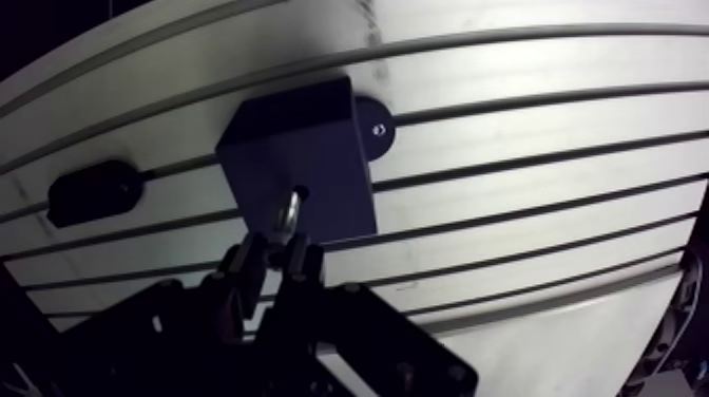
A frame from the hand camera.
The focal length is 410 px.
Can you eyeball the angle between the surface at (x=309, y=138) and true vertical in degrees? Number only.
88
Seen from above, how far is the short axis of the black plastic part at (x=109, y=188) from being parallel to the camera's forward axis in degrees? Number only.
8
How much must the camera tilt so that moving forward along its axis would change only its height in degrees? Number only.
34
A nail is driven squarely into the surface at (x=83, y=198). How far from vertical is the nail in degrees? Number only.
18
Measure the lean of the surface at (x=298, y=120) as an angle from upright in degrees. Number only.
2
